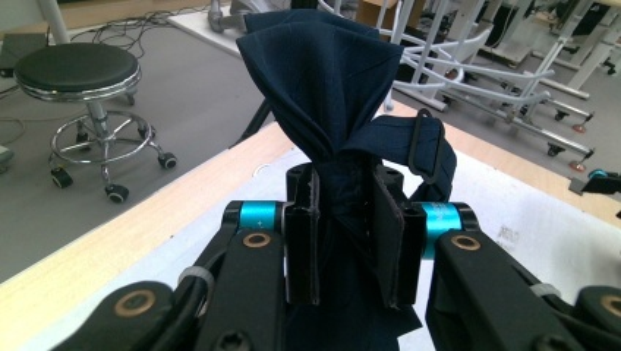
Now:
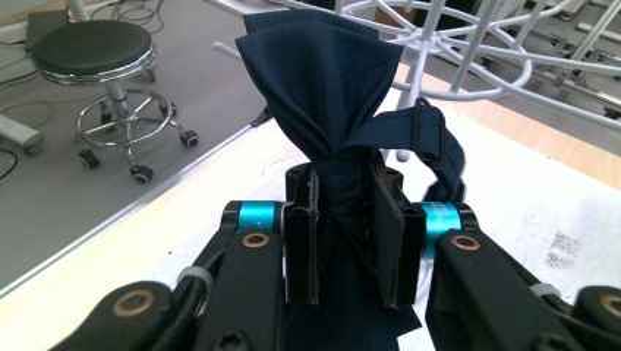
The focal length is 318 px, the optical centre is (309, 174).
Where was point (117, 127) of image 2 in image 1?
[94, 147]
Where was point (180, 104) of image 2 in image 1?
[159, 127]
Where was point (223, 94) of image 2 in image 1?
[202, 119]
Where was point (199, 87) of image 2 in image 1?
[179, 111]
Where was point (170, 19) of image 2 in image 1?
[151, 48]
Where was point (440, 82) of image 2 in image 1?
[405, 107]
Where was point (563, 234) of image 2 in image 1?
[506, 227]
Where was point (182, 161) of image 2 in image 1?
[159, 182]
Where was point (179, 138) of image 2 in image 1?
[157, 159]
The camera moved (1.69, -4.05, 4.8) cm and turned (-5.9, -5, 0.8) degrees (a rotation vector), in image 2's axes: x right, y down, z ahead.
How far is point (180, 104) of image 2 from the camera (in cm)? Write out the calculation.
In image 1: (159, 127)
Lens distortion: small
Corrected for the turn = (159, 127) rotated by (5.9, 5, -0.8) degrees = (188, 97)
Parallax in x = 188 - 180 = 8 px, too small to triangulate
Estimated depth: about 141.6 cm
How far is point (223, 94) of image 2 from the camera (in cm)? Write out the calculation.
In image 1: (202, 119)
Lens distortion: small
Corrected for the turn = (202, 119) rotated by (5.9, 5, -0.8) degrees = (229, 88)
Parallax in x = 229 - 223 = 6 px, too small to triangulate
Estimated depth: about 149.0 cm
